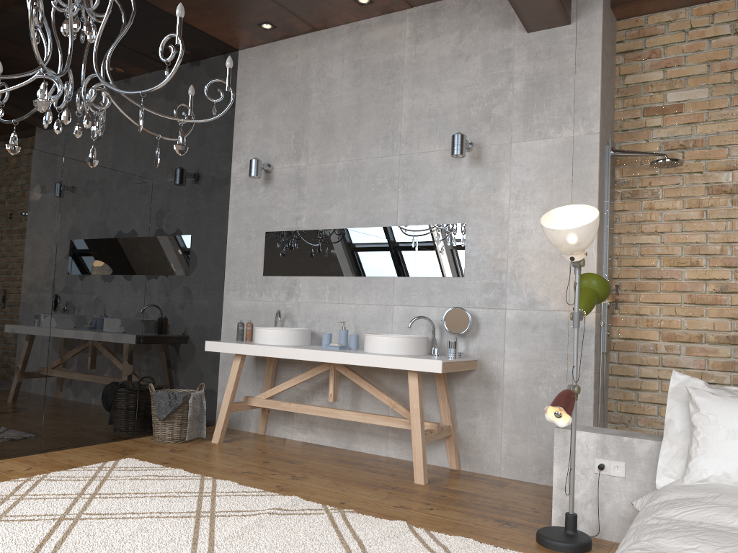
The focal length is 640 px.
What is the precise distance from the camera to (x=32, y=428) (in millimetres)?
4192

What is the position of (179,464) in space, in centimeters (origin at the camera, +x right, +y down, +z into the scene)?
(-122, 121, 412)

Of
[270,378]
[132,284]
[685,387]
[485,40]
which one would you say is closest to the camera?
[685,387]

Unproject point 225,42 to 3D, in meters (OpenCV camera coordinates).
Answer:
(-1.26, -2.06, 5.62)

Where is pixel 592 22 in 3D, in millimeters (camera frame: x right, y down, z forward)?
(1213, -1382, 3476)

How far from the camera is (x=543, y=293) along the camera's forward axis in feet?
13.6

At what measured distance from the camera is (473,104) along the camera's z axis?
4505 millimetres

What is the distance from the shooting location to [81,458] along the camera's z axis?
13.7 ft

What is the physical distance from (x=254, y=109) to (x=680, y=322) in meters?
3.95

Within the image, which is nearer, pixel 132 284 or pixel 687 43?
pixel 687 43

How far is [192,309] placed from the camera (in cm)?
534

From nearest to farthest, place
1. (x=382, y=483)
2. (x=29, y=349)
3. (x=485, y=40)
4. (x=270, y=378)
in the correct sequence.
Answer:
(x=382, y=483) → (x=29, y=349) → (x=485, y=40) → (x=270, y=378)

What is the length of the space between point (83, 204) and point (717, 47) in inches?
158

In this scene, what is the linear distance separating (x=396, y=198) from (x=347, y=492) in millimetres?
2173

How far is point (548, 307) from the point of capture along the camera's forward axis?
411cm

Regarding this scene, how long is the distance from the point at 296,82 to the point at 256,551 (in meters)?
3.91

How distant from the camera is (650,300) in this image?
3.21m

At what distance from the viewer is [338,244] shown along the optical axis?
16.5 ft

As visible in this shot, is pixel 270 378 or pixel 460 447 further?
pixel 270 378

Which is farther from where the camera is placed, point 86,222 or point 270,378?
point 270,378

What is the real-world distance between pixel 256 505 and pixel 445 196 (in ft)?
8.01

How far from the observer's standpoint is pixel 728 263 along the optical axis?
120 inches

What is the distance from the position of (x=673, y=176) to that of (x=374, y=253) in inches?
87.9
